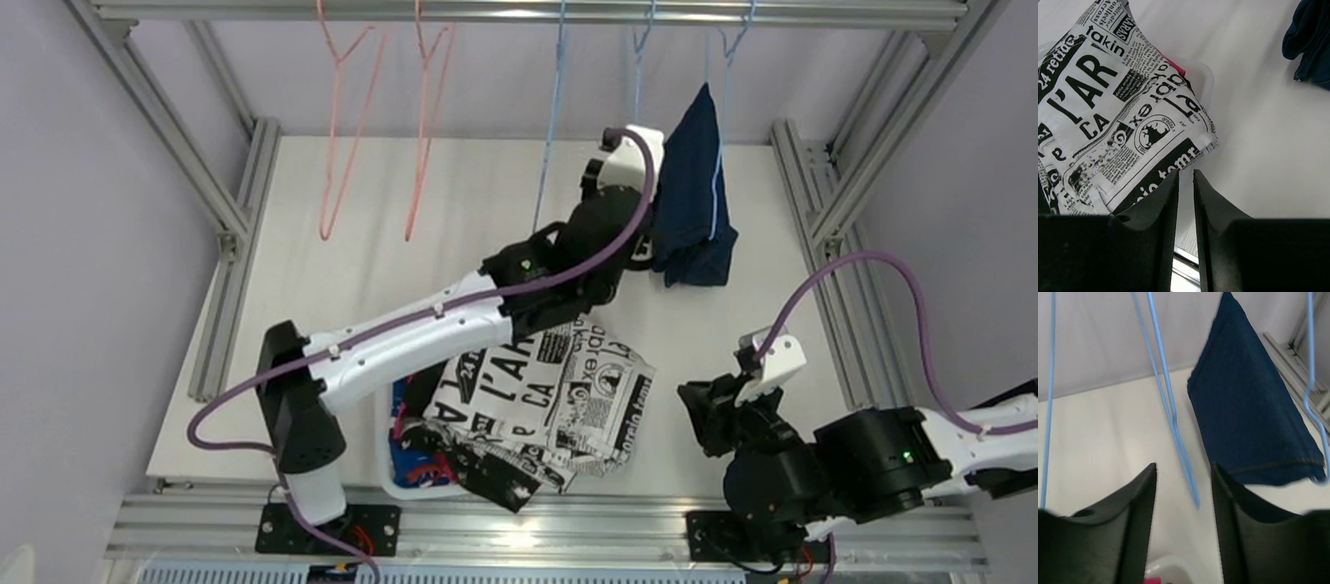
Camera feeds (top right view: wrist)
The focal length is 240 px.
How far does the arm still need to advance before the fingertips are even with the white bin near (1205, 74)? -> about 23 centimeters
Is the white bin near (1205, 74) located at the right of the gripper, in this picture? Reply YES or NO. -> YES
